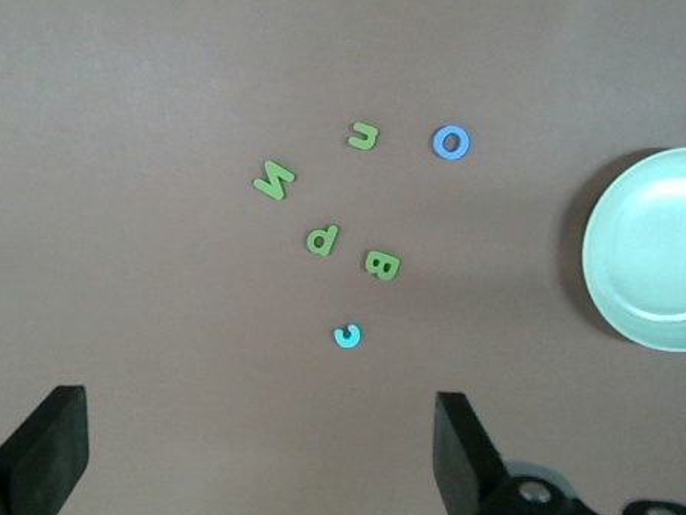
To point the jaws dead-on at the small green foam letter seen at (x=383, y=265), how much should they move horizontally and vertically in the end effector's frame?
right 9.3 cm, then down 4.2 cm
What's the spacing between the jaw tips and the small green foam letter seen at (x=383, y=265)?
about 43.0 cm
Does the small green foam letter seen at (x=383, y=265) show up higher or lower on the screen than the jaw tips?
higher
